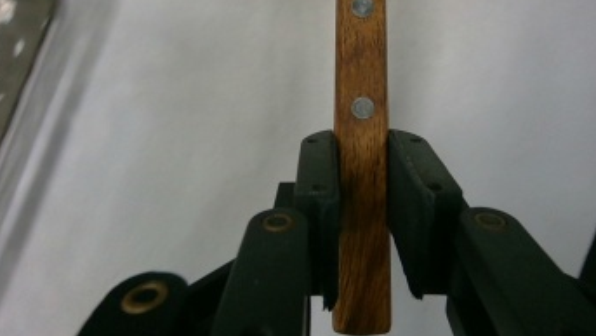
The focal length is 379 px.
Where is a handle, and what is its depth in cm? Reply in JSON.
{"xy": [362, 91], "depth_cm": 8.4}
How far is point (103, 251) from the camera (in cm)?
15.3
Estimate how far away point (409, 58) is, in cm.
14.9
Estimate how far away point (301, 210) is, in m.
0.070
